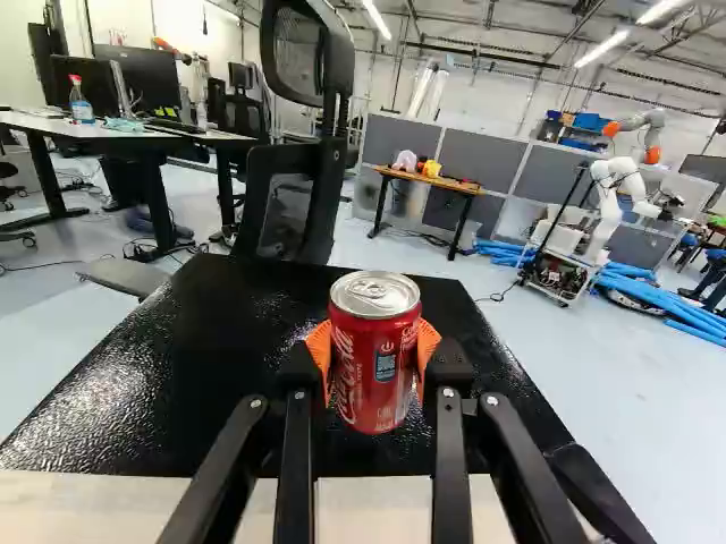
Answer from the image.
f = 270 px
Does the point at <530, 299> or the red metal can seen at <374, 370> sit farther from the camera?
the point at <530, 299>
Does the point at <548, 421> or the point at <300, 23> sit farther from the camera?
the point at <300, 23>
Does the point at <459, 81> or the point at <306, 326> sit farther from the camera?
the point at <459, 81>
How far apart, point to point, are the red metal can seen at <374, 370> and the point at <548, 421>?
0.23 meters
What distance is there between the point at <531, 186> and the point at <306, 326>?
3.13 meters
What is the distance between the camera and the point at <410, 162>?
2.74 meters
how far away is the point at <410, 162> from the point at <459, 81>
4.79 meters
